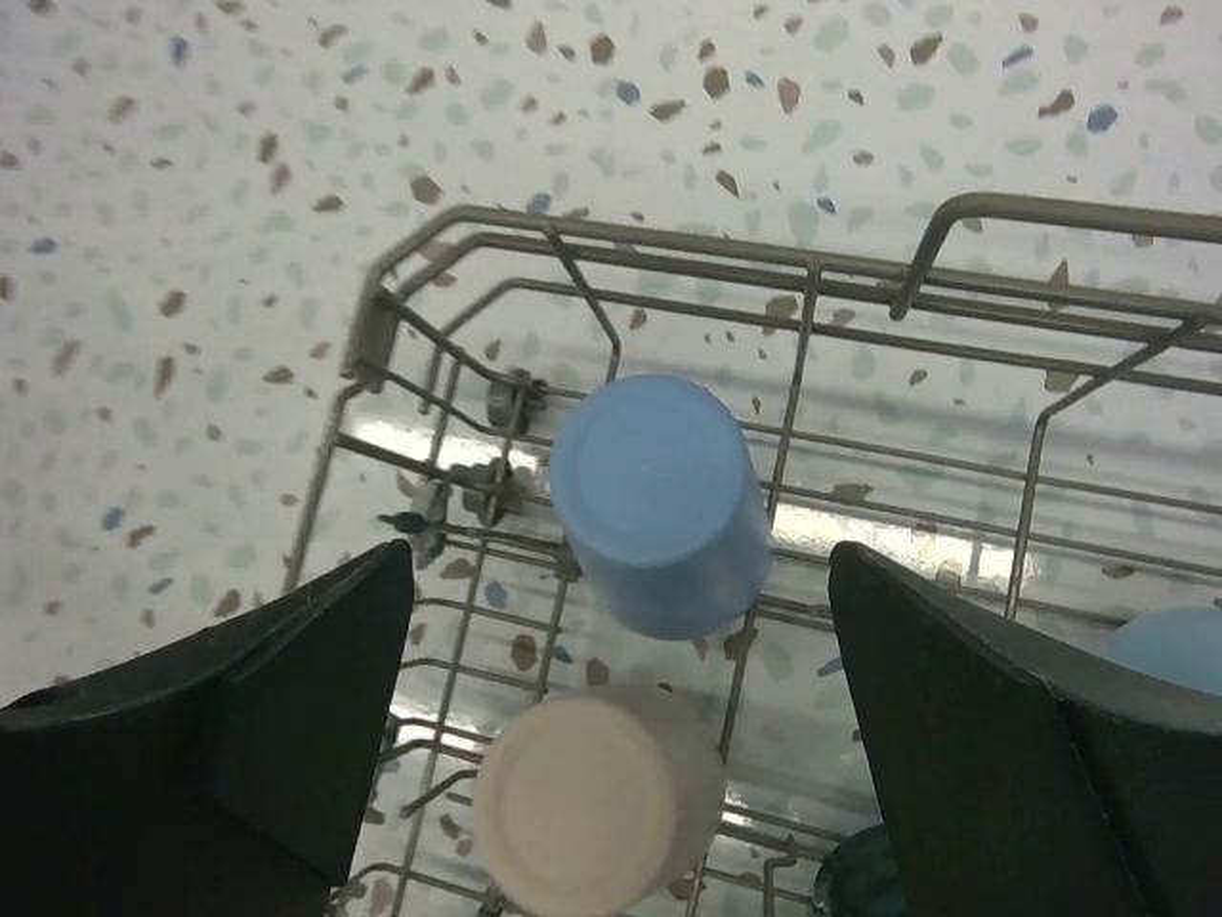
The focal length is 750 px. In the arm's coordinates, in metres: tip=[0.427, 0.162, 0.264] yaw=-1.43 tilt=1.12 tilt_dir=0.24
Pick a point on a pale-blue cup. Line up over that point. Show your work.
Pale-blue cup: pixel (1169, 650)
Spot straight below the gripper: (673, 589)
Error right in the image ≈ 0.173 m
Error up in the image ≈ -0.019 m
Image right, in the arm's axes = (cos(yaw), sin(yaw)) = (cos(-1.43), sin(-1.43)) = (0.140, -0.990)
Image up, in the arm's axes = (-sin(yaw), cos(yaw)) = (0.990, 0.140)
Move = error right × image right + error up × image up = 0.173 × (0.140, -0.990) + (-0.019) × (0.990, 0.140) = (0.005, -0.174) m
Target = tip + move = (0.427, 0.162) + (0.005, -0.174) = (0.432, -0.012) m
Distance to move = √(0.005² + (-0.174)²) = 0.174 m
Lined up to begin with (within 0.02 m)? 0.174 ≥ 0.02, so no
